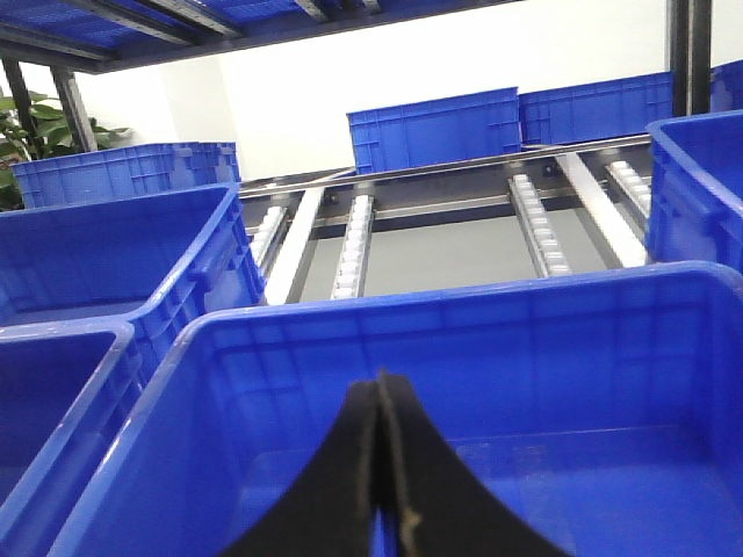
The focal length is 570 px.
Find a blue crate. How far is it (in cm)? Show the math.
Pixel: (468, 127)
Opposite edges: (353, 143), (518, 119)
Apparent span = √((518 - 353)² + (143 - 119)²) = 167 px
Real span ≈ 42.5 cm
Depth = focal length · real span / apparent span = 570 · 42.5 / 167 = 145.1 cm
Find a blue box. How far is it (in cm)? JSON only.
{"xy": [607, 109], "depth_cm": 176.7}
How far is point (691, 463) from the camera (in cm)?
47.1
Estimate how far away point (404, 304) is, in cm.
46.1
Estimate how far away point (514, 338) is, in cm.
46.9
